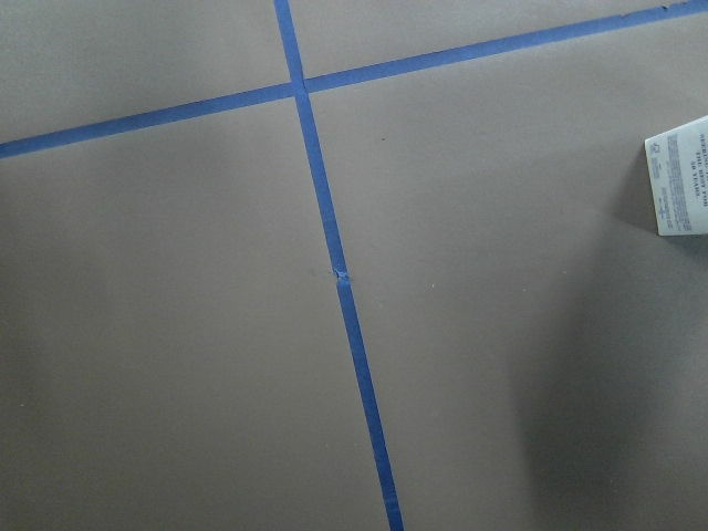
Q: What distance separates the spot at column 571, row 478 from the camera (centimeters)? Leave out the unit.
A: 37.3
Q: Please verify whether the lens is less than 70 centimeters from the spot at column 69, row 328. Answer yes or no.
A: yes
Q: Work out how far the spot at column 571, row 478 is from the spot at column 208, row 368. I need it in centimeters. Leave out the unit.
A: 27.3
